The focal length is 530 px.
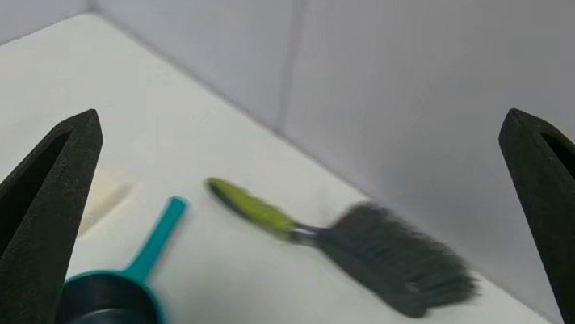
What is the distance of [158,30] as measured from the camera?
0.77m

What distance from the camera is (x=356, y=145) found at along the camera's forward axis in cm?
62.7

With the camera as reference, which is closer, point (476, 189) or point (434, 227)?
point (476, 189)

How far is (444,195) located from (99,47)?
0.57 meters

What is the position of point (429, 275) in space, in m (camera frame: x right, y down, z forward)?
(0.142, 0.114, 0.542)

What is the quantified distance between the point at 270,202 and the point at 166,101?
23.0 cm

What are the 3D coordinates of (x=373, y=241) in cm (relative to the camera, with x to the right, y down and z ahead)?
(9.1, 8.5, 57.0)

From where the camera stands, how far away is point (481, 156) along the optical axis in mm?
523

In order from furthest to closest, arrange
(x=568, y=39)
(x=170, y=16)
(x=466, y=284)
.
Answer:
(x=170, y=16) > (x=466, y=284) > (x=568, y=39)

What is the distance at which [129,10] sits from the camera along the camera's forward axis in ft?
2.60

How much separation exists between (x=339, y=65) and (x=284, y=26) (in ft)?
0.27

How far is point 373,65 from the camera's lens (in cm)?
55.0

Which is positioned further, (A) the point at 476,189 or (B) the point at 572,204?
(A) the point at 476,189

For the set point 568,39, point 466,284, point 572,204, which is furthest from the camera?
point 466,284

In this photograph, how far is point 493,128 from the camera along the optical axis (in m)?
0.50

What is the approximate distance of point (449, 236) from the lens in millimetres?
606

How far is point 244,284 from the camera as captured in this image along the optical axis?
555 mm

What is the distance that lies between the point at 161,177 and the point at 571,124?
17.26 inches

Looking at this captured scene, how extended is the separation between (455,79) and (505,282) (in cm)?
24.1

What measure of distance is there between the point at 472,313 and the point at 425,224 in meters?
0.11

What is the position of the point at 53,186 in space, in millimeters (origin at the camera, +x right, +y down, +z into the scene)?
(-43, 4, 95)

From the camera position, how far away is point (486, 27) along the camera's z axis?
1.480 feet

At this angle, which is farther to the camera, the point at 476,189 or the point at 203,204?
the point at 203,204
